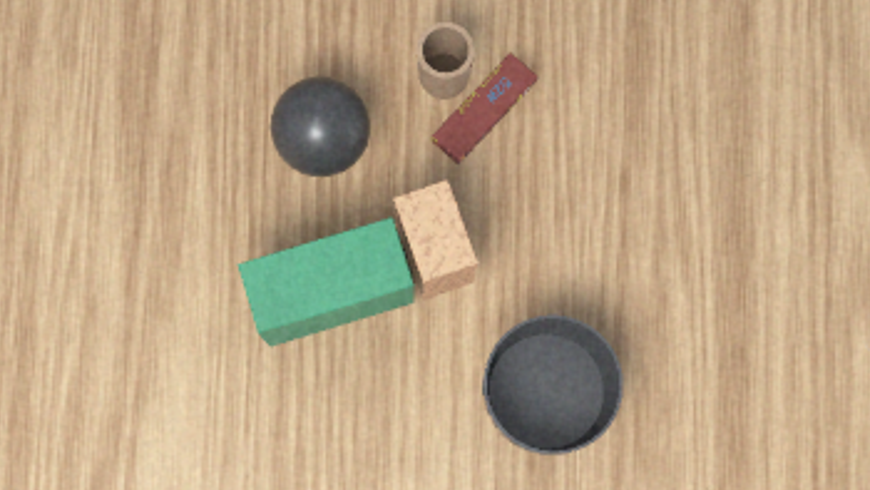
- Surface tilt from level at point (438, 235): 0 deg
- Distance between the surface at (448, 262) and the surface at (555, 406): 13.7 centimeters
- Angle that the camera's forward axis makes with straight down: 10 deg
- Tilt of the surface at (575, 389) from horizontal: 0 deg
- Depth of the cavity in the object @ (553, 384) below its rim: 5.5 centimeters
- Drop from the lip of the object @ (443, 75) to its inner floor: 5.5 centimeters
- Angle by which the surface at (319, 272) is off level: 0 deg
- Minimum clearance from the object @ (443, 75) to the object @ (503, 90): 0.7 centimeters
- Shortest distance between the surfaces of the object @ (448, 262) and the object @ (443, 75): 7.3 centimeters
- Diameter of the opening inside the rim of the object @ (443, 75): 3.0 centimeters
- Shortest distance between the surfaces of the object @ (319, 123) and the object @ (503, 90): 4.3 centimeters
